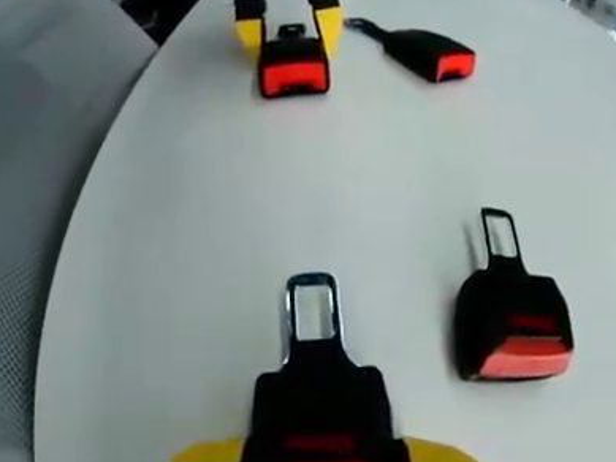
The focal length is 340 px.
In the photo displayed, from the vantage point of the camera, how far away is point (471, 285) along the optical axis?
0.134m

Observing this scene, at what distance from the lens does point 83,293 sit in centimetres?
15.9

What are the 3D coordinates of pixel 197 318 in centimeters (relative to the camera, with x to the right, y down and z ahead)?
(-5.2, 4.0, 14.7)

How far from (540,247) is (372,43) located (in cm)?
24.8

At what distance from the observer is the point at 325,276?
153 mm

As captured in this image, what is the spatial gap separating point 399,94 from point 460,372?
0.203 m

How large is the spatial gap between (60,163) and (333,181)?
222 millimetres

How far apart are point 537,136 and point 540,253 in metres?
0.119

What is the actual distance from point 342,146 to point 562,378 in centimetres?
18.2

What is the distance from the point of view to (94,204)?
19.6 centimetres

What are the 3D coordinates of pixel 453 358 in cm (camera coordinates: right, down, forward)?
(6.5, 5.4, 13.0)

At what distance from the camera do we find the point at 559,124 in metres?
0.230

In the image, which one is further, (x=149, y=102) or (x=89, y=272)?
(x=149, y=102)

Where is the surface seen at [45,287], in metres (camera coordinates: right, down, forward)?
(-0.188, 0.030, 0.182)

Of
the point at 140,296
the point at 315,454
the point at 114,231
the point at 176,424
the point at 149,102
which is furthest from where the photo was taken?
the point at 149,102

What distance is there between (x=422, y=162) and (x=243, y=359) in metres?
0.152

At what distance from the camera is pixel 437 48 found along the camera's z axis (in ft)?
0.756

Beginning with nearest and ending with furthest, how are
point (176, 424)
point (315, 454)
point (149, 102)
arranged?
point (315, 454) < point (176, 424) < point (149, 102)

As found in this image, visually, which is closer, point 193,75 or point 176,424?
point 176,424

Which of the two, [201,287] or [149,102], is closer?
[201,287]

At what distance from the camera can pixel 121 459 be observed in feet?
0.357

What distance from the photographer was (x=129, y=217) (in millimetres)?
186

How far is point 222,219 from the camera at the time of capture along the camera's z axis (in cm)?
17.8
